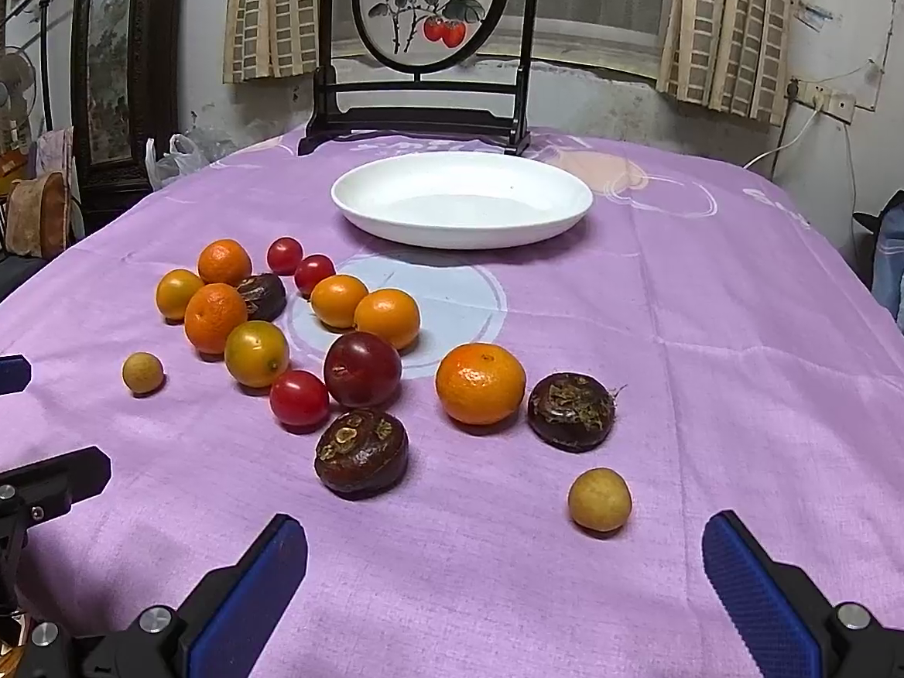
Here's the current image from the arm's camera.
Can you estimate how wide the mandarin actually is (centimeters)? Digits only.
4.4

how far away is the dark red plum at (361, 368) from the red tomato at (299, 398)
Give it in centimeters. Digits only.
3.5

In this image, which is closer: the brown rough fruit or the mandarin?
brown rough fruit

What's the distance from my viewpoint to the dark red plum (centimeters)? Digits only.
22.3

